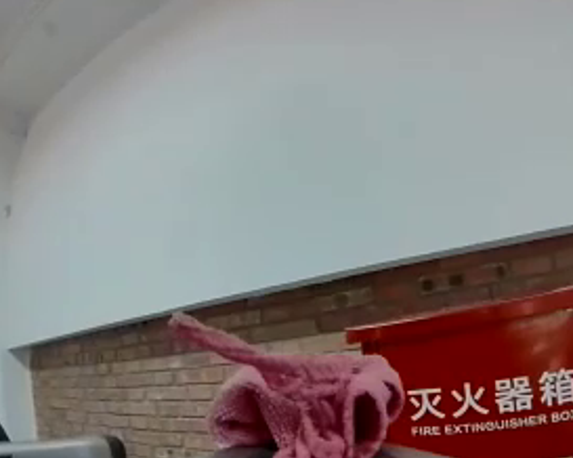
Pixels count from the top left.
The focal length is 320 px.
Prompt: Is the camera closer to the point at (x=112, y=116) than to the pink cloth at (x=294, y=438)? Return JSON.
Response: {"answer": false}

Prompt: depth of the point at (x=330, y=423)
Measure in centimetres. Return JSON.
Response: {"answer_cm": 8.3}

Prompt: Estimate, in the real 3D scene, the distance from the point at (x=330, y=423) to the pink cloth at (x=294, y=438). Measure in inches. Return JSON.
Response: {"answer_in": 0.5}

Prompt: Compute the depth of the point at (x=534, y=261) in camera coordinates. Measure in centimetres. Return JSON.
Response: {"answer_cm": 67.9}

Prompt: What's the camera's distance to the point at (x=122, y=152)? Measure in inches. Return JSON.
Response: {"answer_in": 54.3}

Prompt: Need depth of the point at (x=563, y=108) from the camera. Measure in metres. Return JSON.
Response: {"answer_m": 0.639}

